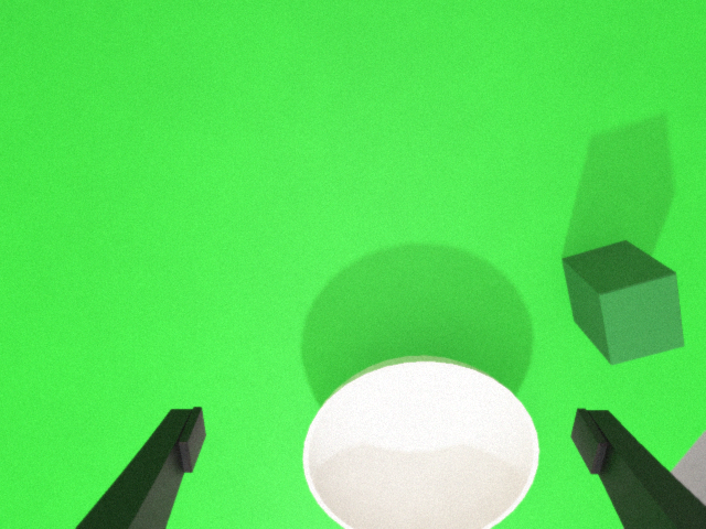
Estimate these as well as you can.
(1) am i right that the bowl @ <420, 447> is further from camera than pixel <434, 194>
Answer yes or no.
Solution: yes
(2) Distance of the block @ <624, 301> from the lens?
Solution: roughly 10.1 inches
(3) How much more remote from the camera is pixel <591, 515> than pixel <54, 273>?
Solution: roughly 2.6 inches
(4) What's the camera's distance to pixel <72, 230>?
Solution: roughly 11.9 inches
